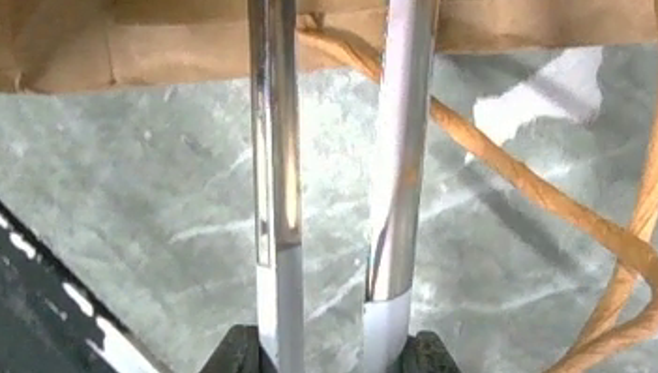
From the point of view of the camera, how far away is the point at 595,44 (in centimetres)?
16.9

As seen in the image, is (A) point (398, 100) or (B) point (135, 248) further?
(B) point (135, 248)

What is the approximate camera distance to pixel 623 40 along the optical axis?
6.62 inches

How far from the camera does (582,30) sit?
0.166 m

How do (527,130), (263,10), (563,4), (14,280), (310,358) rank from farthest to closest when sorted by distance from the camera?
1. (14,280)
2. (310,358)
3. (527,130)
4. (563,4)
5. (263,10)

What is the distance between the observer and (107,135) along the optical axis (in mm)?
218

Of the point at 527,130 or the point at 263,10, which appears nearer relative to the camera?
the point at 263,10

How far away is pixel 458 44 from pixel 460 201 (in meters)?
0.040

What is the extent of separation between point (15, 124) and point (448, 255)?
0.122 meters

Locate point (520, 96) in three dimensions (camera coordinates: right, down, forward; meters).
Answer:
(0.043, -0.020, 0.182)

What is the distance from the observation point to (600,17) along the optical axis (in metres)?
0.164

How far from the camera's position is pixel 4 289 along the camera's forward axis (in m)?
0.238

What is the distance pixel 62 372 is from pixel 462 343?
0.388 feet

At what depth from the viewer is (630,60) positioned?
17.4cm

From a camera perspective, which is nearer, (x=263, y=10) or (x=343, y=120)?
(x=263, y=10)

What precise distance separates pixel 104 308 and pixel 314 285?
64 millimetres

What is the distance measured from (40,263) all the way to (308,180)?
85 mm

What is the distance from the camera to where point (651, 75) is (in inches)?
6.80

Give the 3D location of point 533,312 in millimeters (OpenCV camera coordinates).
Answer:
(49, 30, 192)

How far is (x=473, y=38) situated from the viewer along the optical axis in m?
0.168

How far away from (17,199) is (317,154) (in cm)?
9.0

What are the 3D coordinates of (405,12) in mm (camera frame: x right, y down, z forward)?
(13, -28, 135)

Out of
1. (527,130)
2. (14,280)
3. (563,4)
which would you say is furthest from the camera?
(14,280)
